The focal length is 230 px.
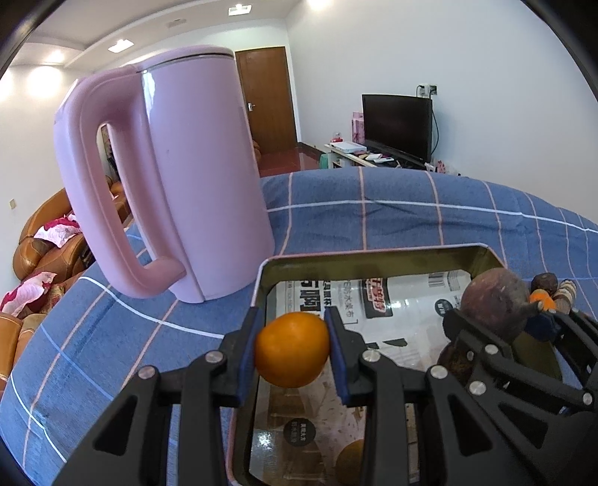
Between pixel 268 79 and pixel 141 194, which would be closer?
pixel 141 194

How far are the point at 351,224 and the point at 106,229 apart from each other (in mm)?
230

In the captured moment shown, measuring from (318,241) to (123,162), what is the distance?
20.6 centimetres

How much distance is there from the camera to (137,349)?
158 mm

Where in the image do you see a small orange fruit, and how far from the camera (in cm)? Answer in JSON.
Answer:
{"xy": [292, 350], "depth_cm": 8.8}

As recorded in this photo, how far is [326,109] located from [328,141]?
458 millimetres

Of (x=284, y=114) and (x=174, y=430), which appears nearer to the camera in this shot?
(x=174, y=430)

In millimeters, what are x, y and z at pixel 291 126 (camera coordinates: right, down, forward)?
(-17, -2336, 3679)

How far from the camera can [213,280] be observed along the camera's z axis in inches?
7.70

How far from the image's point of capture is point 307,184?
0.27 meters

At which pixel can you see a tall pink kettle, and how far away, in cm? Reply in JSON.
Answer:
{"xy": [179, 180], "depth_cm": 14.0}

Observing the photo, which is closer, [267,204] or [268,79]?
[267,204]

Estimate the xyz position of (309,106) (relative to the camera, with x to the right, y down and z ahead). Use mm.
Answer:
(264, -2328, 3010)

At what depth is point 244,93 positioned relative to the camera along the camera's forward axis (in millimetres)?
3110

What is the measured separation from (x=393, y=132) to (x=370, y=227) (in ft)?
5.30

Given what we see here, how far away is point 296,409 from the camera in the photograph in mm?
118

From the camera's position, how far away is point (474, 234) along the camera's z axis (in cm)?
20.1

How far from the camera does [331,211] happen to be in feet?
0.85

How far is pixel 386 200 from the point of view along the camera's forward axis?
23.8 centimetres
